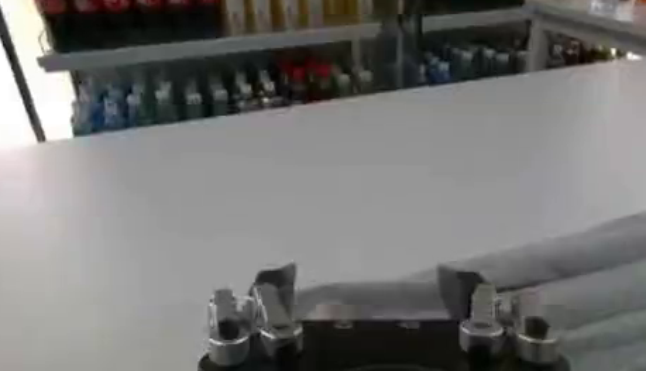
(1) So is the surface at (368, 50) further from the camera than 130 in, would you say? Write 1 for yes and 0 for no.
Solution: 0
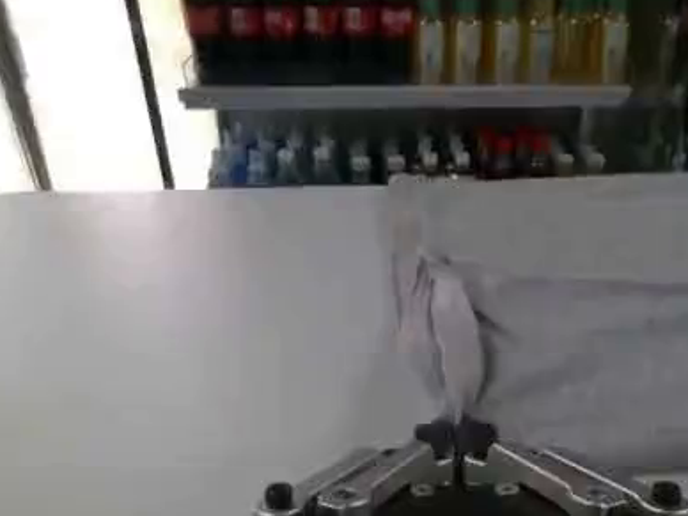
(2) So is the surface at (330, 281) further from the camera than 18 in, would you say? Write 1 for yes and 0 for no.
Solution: 0
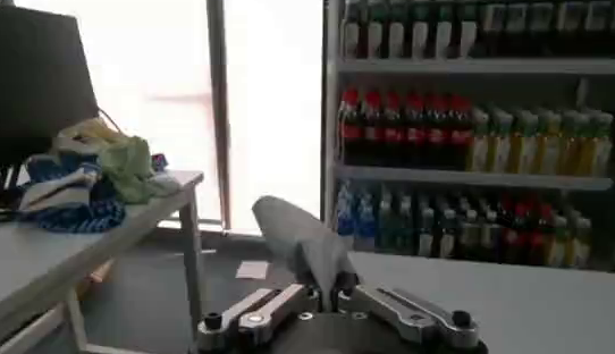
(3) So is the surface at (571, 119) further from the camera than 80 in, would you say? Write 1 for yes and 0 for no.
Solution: 0
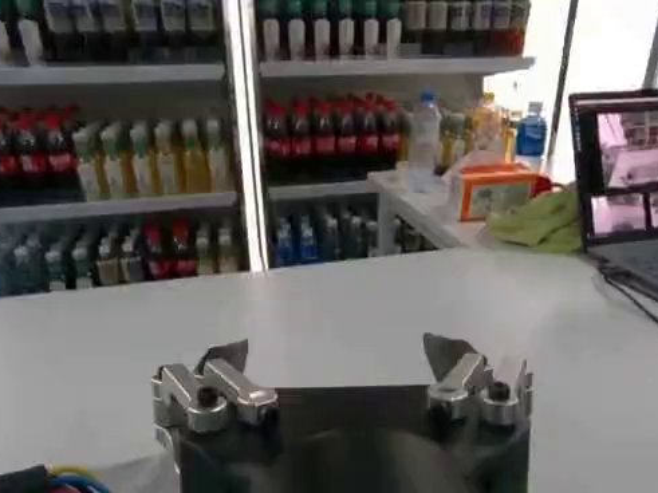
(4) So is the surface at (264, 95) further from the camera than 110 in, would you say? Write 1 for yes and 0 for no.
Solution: 0
